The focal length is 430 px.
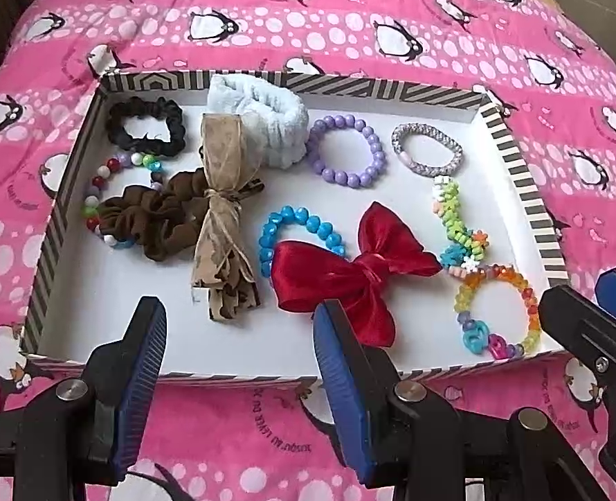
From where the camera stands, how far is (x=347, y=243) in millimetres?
281

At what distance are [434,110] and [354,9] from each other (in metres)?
0.160

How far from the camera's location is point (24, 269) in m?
0.234

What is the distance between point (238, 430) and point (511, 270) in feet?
0.689

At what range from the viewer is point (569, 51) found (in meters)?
0.449

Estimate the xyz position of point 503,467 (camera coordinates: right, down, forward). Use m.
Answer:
(0.041, 0.043, 0.071)

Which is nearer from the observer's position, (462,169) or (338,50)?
(462,169)

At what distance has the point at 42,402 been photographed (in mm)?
68

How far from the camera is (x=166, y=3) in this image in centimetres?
38.4

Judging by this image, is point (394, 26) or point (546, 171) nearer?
point (546, 171)

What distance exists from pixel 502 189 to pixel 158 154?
0.270 m

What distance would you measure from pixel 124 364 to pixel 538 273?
11.15 inches

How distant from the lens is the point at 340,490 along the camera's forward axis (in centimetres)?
20.6

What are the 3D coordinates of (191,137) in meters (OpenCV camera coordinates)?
(-0.087, -0.085, 0.306)

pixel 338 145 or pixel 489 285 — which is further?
pixel 338 145

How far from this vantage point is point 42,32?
336 millimetres

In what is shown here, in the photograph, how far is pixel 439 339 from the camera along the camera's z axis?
257 millimetres

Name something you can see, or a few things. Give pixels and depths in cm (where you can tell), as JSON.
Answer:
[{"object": "blue bead bracelet", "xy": [298, 228]}, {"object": "red satin bow", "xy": [347, 273], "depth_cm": 24.8}, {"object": "silver sparkly bangle", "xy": [426, 148]}, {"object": "purple bead bracelet", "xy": [347, 152]}, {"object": "multicoloured translucent bead bracelet", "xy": [499, 311]}]
